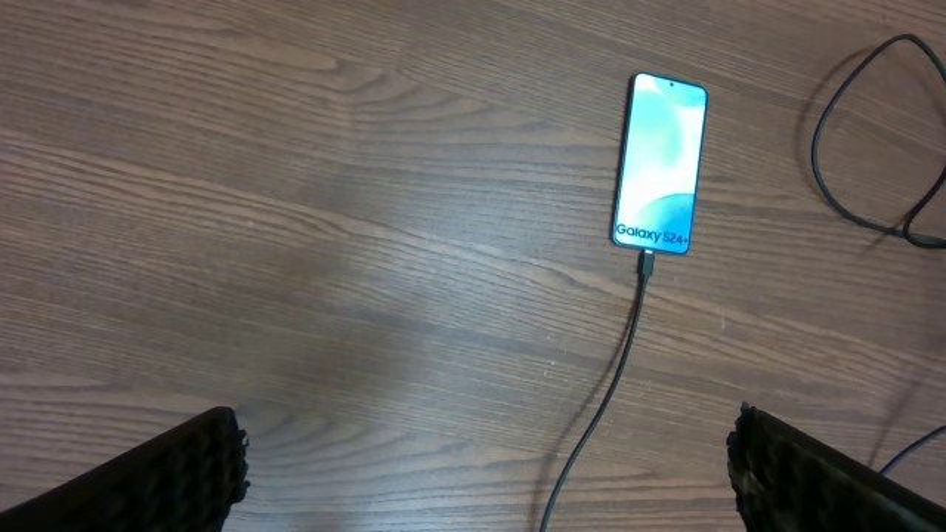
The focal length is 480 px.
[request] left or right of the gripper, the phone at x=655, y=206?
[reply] Aligning the TCP with the phone at x=655, y=206 requires a shift to the right.
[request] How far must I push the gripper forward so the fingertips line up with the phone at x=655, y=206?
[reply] Projected onto the approach axis, the distance from the fingertips to the phone at x=655, y=206 comes to 33.8 cm.
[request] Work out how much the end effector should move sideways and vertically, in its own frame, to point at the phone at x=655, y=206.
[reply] To line the gripper up with the phone at x=655, y=206 in its own frame, it should move 16.2 cm to the right and 6.8 cm down.
